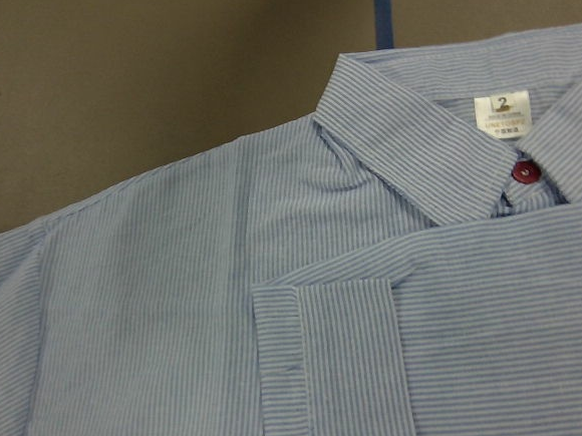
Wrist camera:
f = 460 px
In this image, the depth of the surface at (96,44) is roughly 32.7 cm.
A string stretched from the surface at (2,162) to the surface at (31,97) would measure 5.1 cm.
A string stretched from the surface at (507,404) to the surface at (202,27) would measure 27.7 cm.
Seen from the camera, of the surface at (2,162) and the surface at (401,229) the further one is the surface at (2,162).
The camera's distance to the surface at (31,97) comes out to 32.6 cm.
